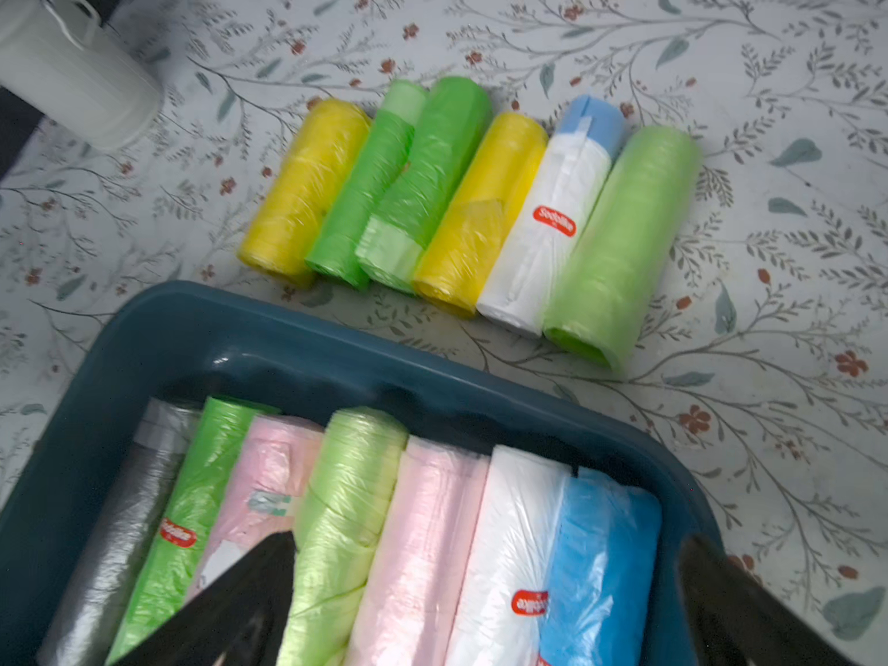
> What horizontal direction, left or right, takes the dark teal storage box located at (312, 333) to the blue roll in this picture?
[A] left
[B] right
[B] right
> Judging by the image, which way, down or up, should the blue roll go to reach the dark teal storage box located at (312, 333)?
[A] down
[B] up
[B] up
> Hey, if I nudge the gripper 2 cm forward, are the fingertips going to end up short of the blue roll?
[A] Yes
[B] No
[A] Yes
